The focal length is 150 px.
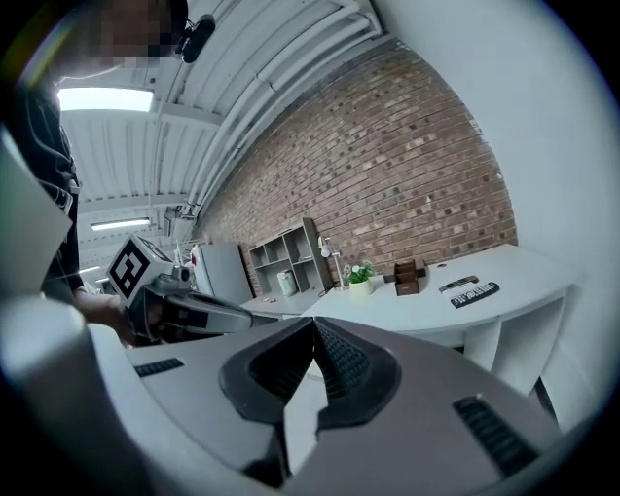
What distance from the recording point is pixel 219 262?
174.0 cm

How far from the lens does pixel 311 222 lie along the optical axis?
4.040 ft

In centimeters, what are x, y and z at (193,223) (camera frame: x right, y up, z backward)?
(-298.0, 61.2, -318.8)

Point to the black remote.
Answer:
(475, 293)

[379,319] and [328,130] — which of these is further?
[328,130]

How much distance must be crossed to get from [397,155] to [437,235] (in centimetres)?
56.9

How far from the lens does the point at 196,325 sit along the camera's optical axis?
0.456ft

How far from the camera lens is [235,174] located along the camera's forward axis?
6.216ft

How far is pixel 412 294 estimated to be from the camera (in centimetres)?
56.2

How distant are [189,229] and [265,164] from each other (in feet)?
11.443

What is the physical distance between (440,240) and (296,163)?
1.293 m

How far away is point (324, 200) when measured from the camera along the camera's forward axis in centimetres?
115.2

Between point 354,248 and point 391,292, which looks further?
point 354,248

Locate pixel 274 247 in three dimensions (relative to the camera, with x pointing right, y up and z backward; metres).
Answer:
(-0.373, 0.010, -1.550)

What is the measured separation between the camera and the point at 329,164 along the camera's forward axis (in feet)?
3.506

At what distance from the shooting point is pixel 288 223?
1.421 m

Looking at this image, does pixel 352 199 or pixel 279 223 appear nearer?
pixel 352 199

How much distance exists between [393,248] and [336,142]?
0.901m
